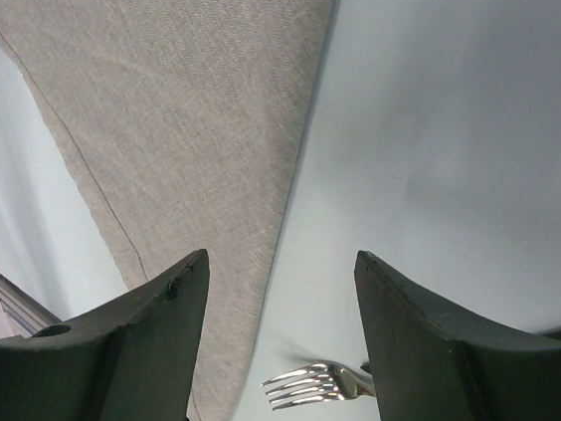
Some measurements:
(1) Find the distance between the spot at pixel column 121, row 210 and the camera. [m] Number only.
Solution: 0.331
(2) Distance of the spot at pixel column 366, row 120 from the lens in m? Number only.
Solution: 0.165
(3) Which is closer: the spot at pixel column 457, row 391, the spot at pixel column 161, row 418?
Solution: spot at pixel column 457, row 391
